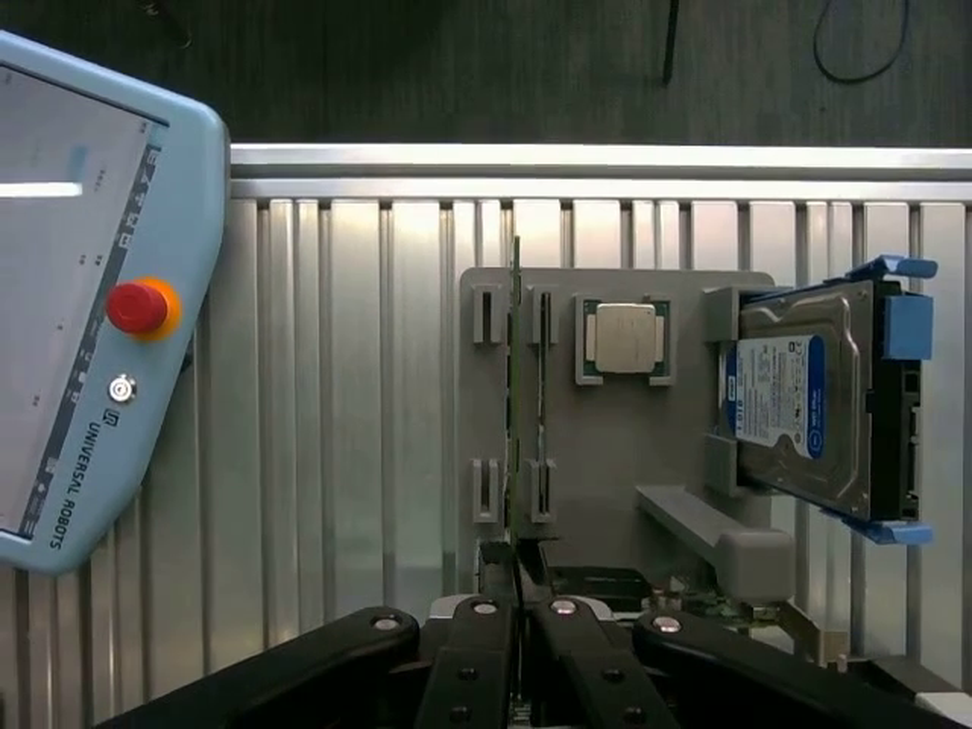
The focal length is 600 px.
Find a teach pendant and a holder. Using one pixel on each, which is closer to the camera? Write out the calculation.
Teach pendant: pixel (91, 304), depth ~ 35.1 cm
Holder: pixel (653, 456), depth ~ 39.2 cm
Comparison: 35.1 < 39.2
Closer: teach pendant
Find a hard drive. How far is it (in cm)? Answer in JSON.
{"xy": [805, 403], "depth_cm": 28.9}
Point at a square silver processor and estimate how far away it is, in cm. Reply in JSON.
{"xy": [624, 337], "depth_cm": 37.6}
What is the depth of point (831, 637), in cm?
27.6
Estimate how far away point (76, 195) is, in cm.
35.1
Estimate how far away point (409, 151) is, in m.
0.39
